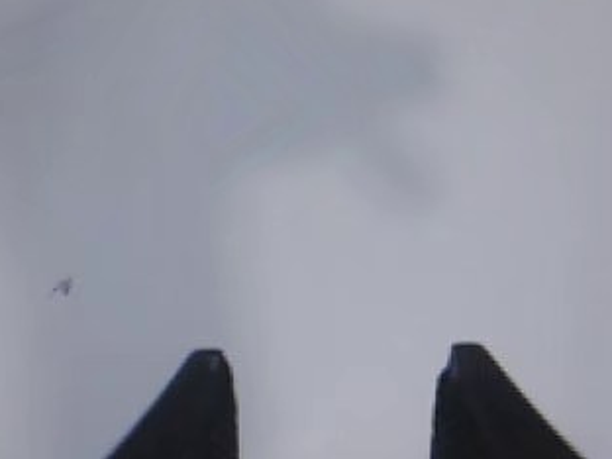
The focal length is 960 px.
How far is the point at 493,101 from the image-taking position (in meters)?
0.337

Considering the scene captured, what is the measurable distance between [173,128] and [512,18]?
126 millimetres

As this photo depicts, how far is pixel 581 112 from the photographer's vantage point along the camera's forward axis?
0.337 metres

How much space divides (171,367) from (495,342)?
11.3cm

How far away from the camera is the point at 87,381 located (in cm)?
33.7

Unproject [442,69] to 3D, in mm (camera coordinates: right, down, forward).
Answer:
(48, -57, 336)

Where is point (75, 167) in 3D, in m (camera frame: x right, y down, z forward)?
(-0.080, -0.022, 0.336)

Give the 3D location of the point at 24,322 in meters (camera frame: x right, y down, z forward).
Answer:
(-0.096, 0.032, 0.337)

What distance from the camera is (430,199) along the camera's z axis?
1.106 feet

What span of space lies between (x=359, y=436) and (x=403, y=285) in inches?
2.13

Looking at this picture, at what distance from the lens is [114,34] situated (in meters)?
0.336

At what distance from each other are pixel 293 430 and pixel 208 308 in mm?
51

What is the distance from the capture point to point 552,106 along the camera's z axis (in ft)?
1.105

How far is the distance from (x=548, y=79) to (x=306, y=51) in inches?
3.39

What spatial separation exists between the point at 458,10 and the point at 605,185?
0.081m

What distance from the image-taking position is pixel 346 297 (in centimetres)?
33.7

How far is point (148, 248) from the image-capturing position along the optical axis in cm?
33.7

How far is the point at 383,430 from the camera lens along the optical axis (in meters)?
0.338
